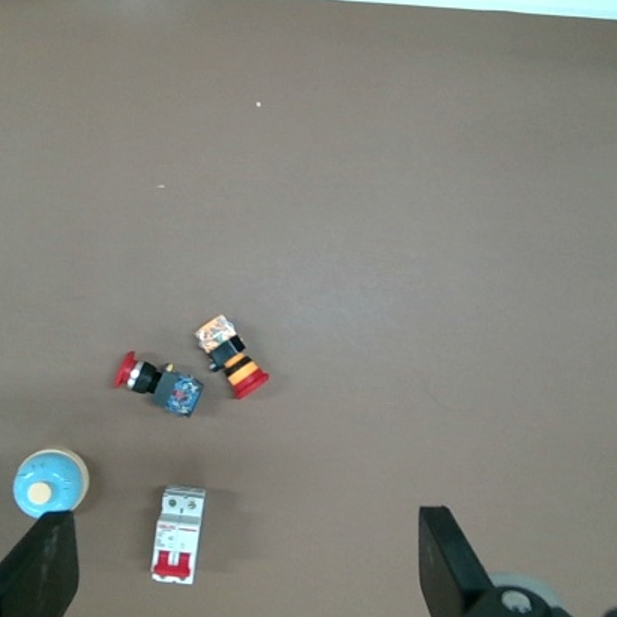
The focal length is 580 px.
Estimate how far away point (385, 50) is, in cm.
59.4
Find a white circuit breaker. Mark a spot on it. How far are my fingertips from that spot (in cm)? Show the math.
Where the fingertips would meet: at (247, 518), depth ≈ 16.4 cm
White circuit breaker: at (183, 503), depth ≈ 51.7 cm
Ahead = object depth - fingertip depth = 51.7 - 16.4 = 35.3 cm
Right of the fingertips ≈ -8.0 cm
Down from the fingertips ≈ 11.6 cm
Total distance = √(ahead² + right² + down²) = √(35.3² + (-8.0)² + 11.6²) = 38.0 cm
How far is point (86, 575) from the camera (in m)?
0.545
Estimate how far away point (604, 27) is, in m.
0.614
